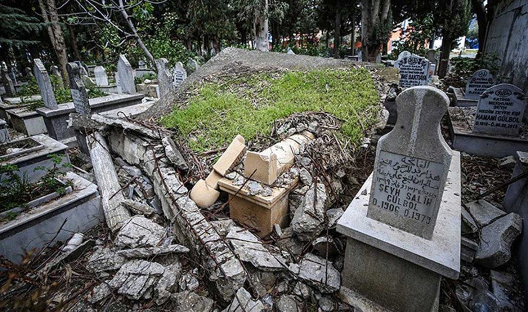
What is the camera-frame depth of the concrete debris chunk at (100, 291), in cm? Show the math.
Edge pixels: (87, 301), (109, 286)
Real size parallel to the image plane ≈ 24.0 cm
Apparent size = √((109 − 87)² + (301 − 286)²) = 27 px
Focal length ≈ 260 px
Distance from the camera = focal length × real size / apparent size = 260 × 24.0 / 27 = 231.1 cm
